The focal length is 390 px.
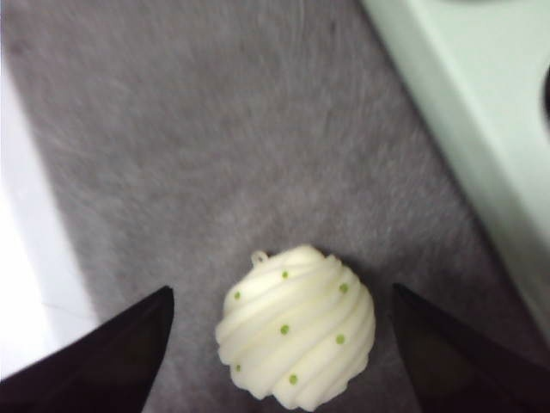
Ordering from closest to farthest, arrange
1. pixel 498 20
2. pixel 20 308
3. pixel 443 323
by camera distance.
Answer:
1. pixel 443 323
2. pixel 498 20
3. pixel 20 308

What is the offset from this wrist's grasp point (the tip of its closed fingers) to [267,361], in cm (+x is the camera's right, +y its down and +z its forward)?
(-0.6, 2.2, 0.6)

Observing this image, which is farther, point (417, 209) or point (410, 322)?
point (417, 209)

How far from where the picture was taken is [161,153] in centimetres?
16.3

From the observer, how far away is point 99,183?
16.2cm

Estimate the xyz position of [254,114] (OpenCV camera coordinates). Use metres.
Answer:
(-0.012, -0.039, 0.167)

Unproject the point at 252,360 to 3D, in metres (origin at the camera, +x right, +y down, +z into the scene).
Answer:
(-0.010, 0.052, 0.131)

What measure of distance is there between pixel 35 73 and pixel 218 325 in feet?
0.44

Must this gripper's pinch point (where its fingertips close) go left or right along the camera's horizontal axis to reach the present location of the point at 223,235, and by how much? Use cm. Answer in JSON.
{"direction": "left", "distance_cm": 2.5}

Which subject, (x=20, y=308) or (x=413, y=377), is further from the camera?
(x=20, y=308)

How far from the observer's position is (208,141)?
0.16m

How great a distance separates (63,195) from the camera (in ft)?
0.53

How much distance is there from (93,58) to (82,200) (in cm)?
6.2

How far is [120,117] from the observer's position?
0.17 meters

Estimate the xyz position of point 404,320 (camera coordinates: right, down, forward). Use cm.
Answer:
(3.4, 3.2, 10.9)

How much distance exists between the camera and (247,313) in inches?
5.28

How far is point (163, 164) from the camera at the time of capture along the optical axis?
0.16 meters

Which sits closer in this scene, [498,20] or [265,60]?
[498,20]

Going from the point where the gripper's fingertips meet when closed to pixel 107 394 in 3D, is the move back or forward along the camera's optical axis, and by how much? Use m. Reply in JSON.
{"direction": "back", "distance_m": 0.038}

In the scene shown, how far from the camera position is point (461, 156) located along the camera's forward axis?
128 millimetres

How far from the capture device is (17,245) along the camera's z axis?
0.518 ft

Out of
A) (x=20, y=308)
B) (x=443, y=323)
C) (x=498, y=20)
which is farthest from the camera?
(x=20, y=308)

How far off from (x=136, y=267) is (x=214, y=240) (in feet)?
0.11

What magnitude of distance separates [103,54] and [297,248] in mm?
119

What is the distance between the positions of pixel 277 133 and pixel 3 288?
0.13 meters

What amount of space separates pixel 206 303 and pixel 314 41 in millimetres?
122

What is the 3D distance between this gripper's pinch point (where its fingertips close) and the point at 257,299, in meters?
0.01
